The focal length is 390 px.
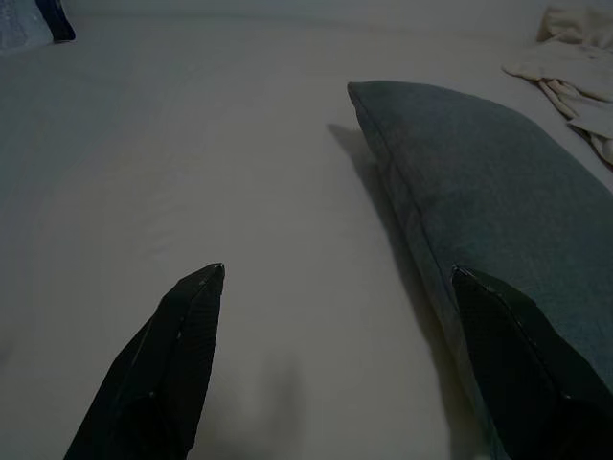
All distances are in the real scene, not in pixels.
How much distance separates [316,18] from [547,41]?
0.514 meters

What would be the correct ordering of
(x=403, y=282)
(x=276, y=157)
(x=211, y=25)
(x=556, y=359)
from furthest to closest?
1. (x=211, y=25)
2. (x=276, y=157)
3. (x=403, y=282)
4. (x=556, y=359)

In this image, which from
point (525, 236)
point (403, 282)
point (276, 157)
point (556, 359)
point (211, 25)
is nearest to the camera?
point (556, 359)

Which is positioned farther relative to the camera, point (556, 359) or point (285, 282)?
point (285, 282)

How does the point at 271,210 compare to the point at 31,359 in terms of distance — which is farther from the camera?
the point at 271,210

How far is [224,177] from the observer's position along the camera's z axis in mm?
509

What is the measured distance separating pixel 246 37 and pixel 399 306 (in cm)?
67.6

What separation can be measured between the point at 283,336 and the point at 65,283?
0.244m

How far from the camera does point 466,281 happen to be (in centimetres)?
10.5

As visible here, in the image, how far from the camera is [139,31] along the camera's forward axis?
0.812 meters

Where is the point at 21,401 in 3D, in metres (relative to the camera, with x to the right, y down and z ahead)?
(-0.252, 0.154, 0.343)

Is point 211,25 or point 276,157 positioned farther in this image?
point 211,25

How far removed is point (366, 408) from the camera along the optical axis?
1.110 feet

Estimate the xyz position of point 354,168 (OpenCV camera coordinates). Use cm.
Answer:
(6.7, -8.0, 52.3)

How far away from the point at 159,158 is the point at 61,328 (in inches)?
9.83

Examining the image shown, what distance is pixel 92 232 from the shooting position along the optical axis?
1.491ft

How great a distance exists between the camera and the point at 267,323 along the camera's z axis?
38.1cm

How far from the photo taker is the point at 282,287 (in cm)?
40.6

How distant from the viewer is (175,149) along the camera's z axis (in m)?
0.546

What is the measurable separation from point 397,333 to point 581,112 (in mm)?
607

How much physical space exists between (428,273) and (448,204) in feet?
0.216

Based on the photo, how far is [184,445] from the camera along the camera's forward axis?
77 millimetres

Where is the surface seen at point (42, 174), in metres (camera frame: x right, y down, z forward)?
(-0.354, -0.071, 0.518)
